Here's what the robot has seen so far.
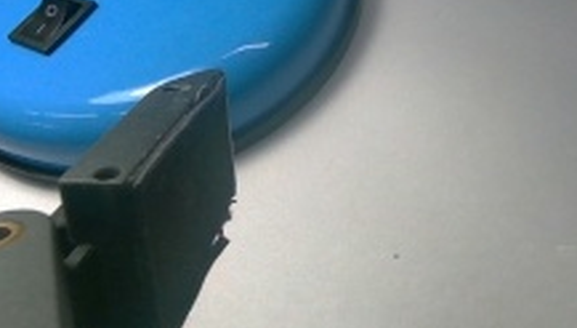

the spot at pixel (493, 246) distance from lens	142 millimeters
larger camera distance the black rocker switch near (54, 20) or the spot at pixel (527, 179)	the black rocker switch near (54, 20)
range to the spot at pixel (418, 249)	146 millimeters
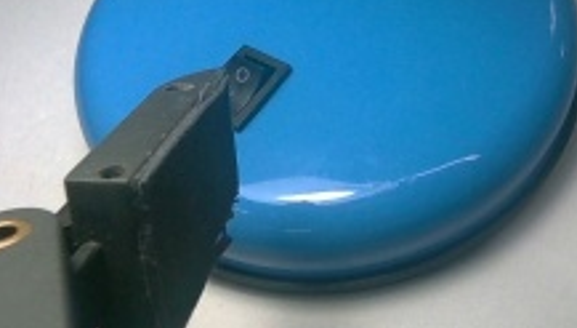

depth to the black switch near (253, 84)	141 millimeters
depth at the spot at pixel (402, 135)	129 millimeters
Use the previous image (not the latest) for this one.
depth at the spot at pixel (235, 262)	156 millimeters
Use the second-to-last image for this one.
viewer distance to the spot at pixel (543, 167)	149 millimeters
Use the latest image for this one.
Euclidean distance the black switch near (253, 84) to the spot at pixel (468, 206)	58 millimeters
